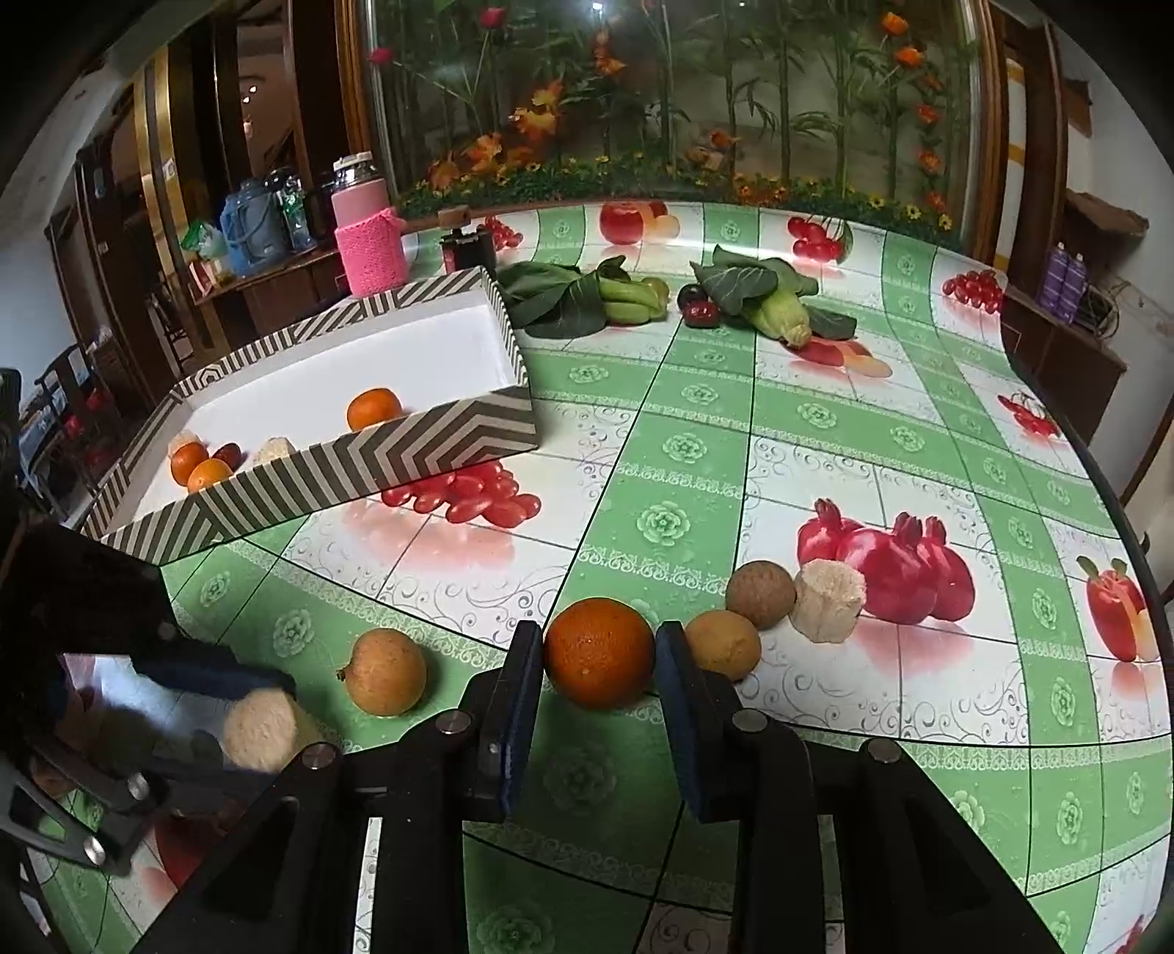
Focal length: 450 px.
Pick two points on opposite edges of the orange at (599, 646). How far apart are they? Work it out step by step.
True span ≈ 3.1 cm
Opposite edges: (599, 597), (599, 710)
Apparent span = 710 - 597 = 113 px
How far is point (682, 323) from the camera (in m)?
0.320
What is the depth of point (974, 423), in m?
0.226
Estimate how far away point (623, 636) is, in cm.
11.4
